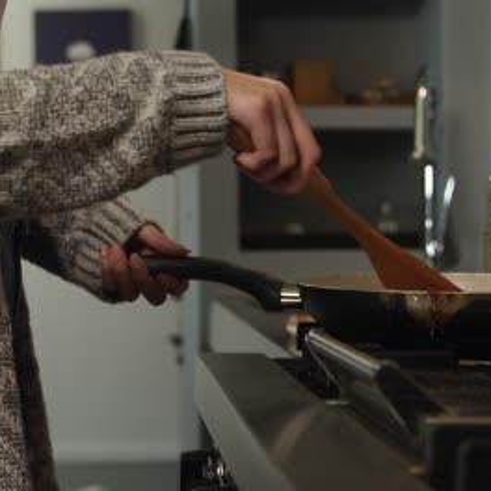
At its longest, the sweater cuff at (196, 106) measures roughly 0.08 metres.
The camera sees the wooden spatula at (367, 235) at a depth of 1.59 metres.
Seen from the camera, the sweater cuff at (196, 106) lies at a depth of 1.27 metres.
